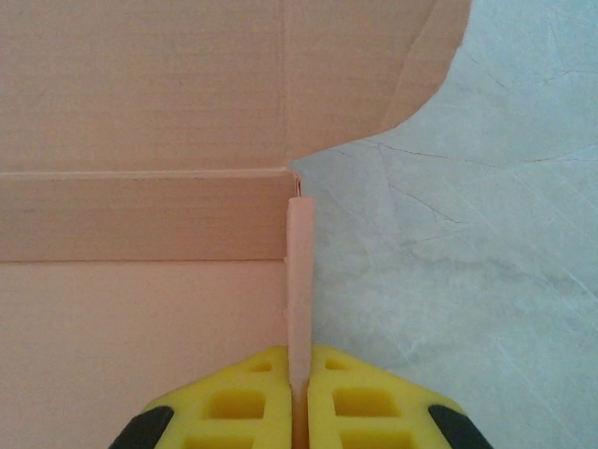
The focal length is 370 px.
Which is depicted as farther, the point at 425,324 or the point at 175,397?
the point at 425,324

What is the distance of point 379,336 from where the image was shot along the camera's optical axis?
11.8 cm

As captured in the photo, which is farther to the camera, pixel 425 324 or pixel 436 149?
pixel 436 149

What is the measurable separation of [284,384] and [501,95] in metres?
0.139

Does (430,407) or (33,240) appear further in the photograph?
(33,240)

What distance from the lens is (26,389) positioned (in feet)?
0.371

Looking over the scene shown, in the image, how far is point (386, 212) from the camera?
133mm

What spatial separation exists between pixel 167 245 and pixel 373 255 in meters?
0.068

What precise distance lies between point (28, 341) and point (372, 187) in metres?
0.127

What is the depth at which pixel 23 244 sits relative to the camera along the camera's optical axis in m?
0.117

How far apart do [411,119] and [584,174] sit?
63 millimetres

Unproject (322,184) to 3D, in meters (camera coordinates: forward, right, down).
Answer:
(0.138, 0.009, -0.015)

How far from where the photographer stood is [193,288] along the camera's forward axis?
0.123m

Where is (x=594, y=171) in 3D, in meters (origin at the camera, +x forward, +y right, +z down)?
(0.133, 0.105, -0.019)

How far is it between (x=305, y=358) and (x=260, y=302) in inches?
2.12

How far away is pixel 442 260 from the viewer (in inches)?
4.93

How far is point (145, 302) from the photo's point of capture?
0.400 ft

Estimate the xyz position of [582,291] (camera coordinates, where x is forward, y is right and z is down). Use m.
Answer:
(0.118, 0.090, 0.021)

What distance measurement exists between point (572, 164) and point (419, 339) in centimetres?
8.6

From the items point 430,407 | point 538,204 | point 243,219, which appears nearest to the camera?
point 430,407

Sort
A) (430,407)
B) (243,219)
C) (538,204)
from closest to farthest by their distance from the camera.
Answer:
(430,407), (243,219), (538,204)

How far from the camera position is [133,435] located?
2.20 inches

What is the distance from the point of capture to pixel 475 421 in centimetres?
10.8
